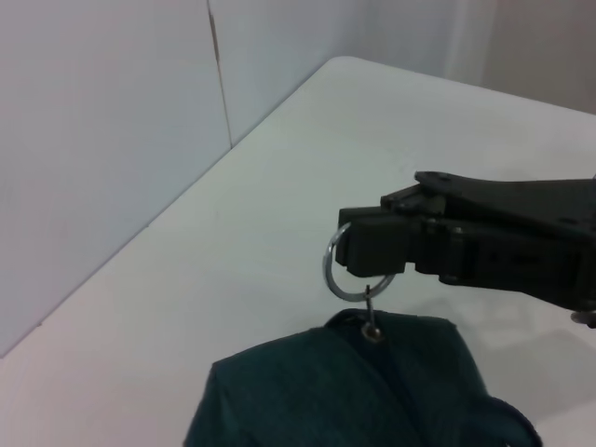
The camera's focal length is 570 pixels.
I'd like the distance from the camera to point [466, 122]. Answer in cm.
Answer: 64.8 centimetres
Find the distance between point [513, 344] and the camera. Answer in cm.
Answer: 44.3 centimetres
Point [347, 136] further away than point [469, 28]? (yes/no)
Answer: no
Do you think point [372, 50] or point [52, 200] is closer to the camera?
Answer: point [52, 200]
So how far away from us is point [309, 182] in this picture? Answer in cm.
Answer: 58.5 centimetres
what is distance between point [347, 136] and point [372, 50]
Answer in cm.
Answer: 26.2 centimetres
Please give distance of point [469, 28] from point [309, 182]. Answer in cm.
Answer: 70.6 centimetres
